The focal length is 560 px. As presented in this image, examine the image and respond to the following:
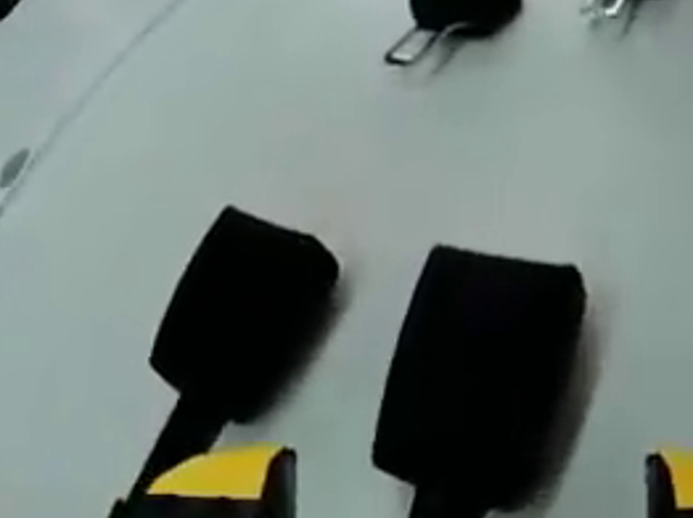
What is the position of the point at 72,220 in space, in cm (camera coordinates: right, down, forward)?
(-17.1, -1.8, 31.9)

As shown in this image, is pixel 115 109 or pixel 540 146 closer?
pixel 540 146

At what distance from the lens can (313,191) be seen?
10.04 inches

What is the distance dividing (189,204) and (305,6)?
0.555ft

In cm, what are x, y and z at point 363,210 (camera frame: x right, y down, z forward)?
(0.7, -2.1, 23.8)

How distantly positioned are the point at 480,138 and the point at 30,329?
0.263 metres

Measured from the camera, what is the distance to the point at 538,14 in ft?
0.880

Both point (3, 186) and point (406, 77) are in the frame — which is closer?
point (406, 77)

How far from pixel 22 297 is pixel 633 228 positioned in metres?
0.327

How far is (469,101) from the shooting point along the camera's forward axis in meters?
0.250

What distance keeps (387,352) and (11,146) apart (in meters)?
0.404

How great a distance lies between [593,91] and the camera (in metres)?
0.226

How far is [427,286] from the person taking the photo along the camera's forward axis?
172mm

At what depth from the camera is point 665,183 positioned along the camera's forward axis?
0.189 meters

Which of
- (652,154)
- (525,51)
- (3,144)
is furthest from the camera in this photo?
(3,144)

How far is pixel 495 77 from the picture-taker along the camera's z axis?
252 mm

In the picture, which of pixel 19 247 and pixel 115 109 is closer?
pixel 19 247

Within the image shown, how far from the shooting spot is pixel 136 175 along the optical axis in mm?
317

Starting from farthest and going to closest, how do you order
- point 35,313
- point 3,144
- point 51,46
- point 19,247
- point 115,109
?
1. point 51,46
2. point 3,144
3. point 115,109
4. point 19,247
5. point 35,313

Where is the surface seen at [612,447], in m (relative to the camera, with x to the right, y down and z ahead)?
(0.078, 0.061, 0.152)

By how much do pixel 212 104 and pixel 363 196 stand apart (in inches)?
5.50

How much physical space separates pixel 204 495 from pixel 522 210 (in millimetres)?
162

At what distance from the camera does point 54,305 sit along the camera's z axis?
0.936 ft
